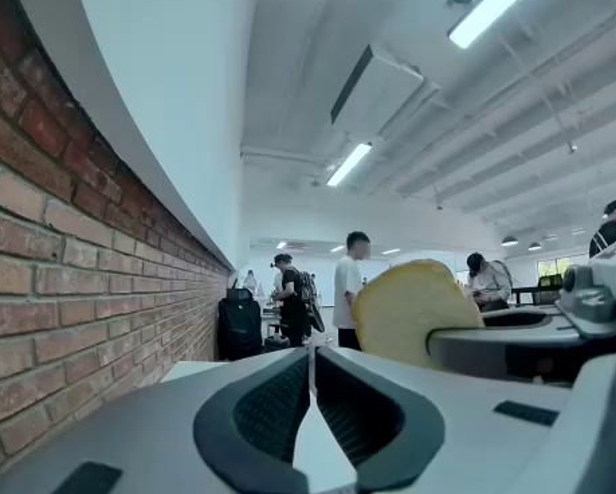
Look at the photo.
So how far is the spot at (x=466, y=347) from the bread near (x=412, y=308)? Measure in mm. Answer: 49 mm
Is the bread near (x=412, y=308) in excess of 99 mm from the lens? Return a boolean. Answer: True
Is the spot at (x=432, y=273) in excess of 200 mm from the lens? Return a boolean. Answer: False
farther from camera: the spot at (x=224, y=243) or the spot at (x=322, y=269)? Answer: The spot at (x=322, y=269)
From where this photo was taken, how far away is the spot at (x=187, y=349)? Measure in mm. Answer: 1004 mm
